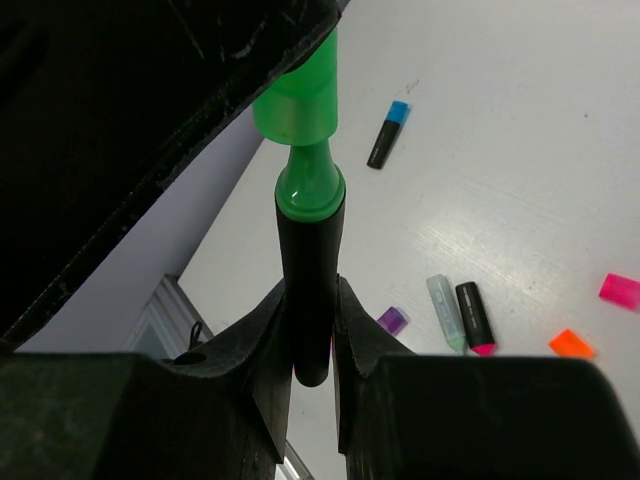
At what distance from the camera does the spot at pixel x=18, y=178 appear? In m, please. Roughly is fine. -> Somewhere near 0.06 m.
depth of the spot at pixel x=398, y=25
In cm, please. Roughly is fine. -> That's 65 cm.
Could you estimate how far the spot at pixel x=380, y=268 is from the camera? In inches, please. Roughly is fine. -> Somewhere near 21 in.
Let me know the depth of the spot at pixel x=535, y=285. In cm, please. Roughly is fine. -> I'd say 42 cm.
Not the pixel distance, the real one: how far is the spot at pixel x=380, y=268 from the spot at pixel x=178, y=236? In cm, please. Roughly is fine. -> Around 46 cm.
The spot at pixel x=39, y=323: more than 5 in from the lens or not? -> no
